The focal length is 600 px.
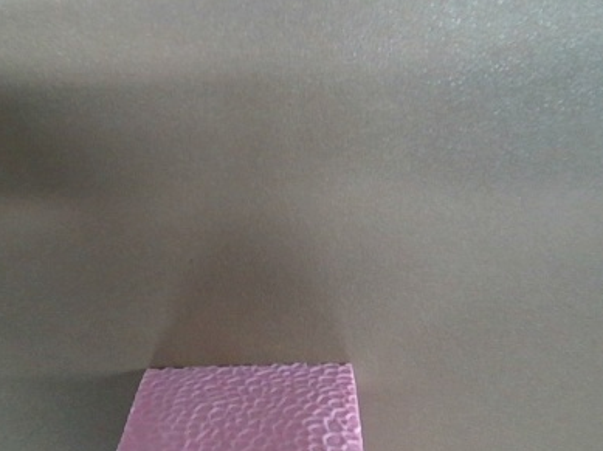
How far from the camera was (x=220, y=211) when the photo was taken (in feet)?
0.533

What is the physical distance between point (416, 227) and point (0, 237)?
11.5 centimetres

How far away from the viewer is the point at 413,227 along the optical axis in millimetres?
164

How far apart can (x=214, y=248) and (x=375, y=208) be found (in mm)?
45

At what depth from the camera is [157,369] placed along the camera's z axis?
0.562ft

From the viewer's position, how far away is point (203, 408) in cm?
15.2

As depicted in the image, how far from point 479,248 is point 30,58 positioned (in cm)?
12.8

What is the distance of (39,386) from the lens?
0.175 metres

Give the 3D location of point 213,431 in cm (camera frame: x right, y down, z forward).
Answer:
(-2.1, 5.0, 14.2)

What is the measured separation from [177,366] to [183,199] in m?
0.050

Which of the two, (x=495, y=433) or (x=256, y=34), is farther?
(x=495, y=433)

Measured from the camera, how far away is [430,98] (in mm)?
156

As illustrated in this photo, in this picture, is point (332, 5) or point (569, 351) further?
point (569, 351)

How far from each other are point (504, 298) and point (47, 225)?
129 mm

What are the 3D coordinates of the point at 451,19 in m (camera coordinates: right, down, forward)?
(0.037, -0.050, 0.151)

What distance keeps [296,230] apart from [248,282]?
0.020 meters

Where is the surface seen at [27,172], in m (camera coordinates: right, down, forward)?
(-0.074, -0.014, 0.160)

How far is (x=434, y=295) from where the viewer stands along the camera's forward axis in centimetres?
16.8

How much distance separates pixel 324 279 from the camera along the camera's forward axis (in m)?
0.167

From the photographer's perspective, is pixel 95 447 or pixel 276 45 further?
pixel 95 447

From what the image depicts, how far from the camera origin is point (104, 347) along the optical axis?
172mm
